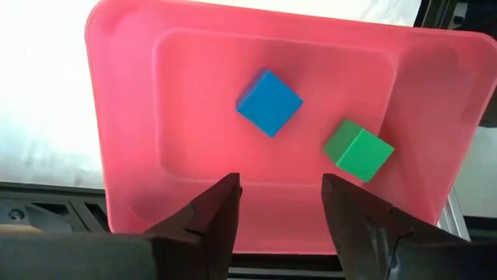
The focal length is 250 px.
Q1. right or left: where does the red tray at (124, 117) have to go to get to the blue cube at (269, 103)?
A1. right

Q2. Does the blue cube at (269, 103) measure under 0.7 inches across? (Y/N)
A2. N

